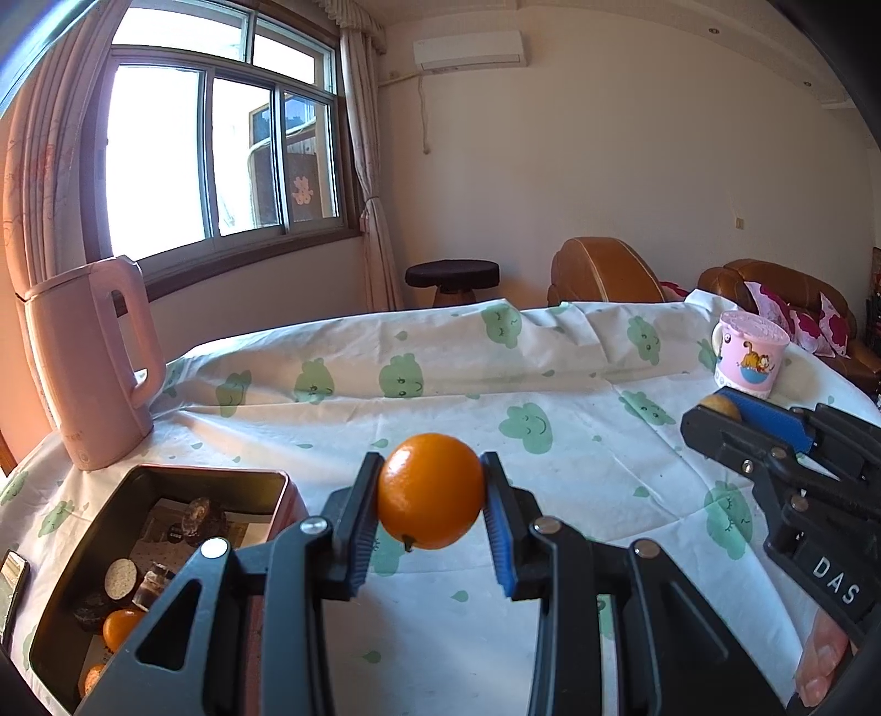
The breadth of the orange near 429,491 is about 1.3 in.
